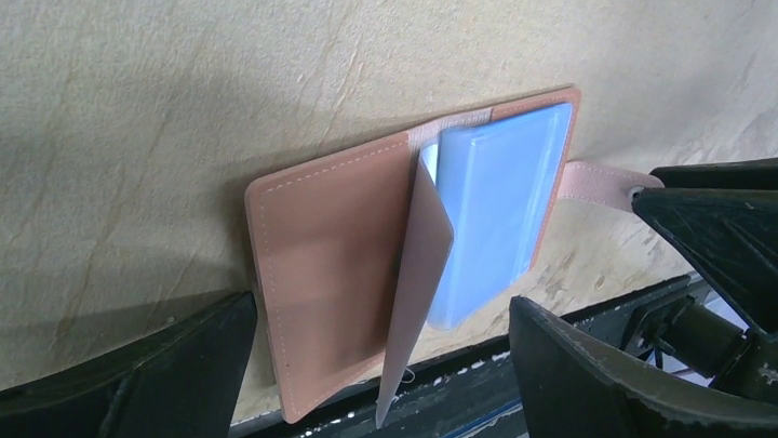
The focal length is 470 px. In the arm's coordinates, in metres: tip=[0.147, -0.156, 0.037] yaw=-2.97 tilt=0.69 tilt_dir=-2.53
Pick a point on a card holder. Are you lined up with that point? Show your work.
Card holder: at (351, 234)
Where the gripper would land, going straight down: (345, 271)
Gap right in the picture ≈ 0.003 m
Gap up in the picture ≈ 0.014 m
Picture right, in the arm's axes = (cos(yaw), sin(yaw)) = (cos(-2.97), sin(-2.97)) = (-0.985, -0.171)
Picture up, in the arm's axes = (-sin(yaw), cos(yaw)) = (0.171, -0.985)
Move = gap right × picture right + gap up × picture up = 0.003 × (-0.985, -0.171) + 0.014 × (0.171, -0.985) = (-0.001, -0.014) m
Goal = tip + move = (0.147, -0.156) + (-0.001, -0.014) = (0.146, -0.170) m
Distance to move = √((-0.001)² + (-0.014)²) = 0.014 m
Lined up (within 0.02 m)? 0.014 < 0.02, so yes
